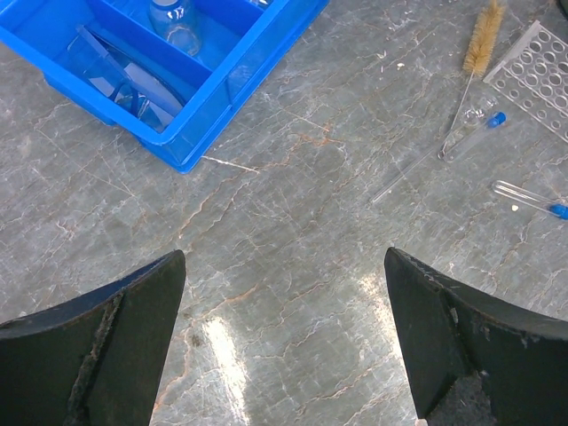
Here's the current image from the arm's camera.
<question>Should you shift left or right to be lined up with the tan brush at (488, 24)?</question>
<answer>Right.</answer>
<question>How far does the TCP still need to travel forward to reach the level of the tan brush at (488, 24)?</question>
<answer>About 33.8 cm.</answer>
